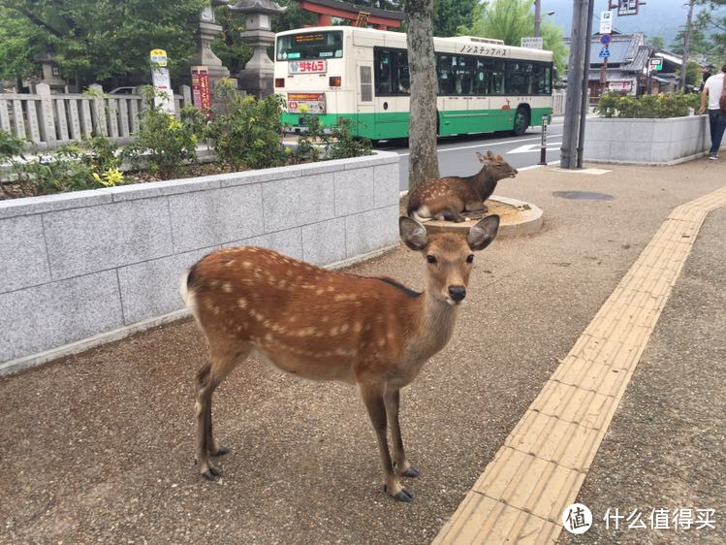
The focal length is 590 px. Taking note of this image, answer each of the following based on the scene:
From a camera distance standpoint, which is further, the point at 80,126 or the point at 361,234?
the point at 80,126

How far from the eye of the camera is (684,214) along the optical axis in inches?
386

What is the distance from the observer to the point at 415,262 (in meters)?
7.34

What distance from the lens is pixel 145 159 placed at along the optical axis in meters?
6.08

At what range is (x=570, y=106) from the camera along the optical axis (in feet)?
43.9

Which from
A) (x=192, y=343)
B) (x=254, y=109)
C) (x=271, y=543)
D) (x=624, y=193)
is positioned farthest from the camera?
(x=624, y=193)

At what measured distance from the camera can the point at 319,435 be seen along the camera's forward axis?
369cm

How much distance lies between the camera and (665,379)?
4365mm

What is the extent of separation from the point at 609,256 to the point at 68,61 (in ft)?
52.1

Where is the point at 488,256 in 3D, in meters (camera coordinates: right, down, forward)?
(1.60, -0.20, 7.58)

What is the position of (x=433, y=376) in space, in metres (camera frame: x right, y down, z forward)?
(0.53, 0.78, 4.46)

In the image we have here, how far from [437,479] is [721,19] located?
110ft

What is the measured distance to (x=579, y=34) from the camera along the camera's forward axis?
13.1 meters

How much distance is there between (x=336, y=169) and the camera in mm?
6637

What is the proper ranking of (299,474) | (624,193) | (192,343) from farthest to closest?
1. (624,193)
2. (192,343)
3. (299,474)

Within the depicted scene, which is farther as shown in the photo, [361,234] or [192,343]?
[361,234]

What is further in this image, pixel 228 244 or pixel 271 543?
pixel 228 244

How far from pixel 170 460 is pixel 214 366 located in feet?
2.09

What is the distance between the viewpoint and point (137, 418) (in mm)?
3837

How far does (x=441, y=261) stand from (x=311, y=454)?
1.44 metres

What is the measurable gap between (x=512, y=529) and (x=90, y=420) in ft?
8.71

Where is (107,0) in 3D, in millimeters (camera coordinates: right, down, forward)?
(-6974, -7411, 16162)

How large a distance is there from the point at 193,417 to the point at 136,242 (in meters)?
1.76
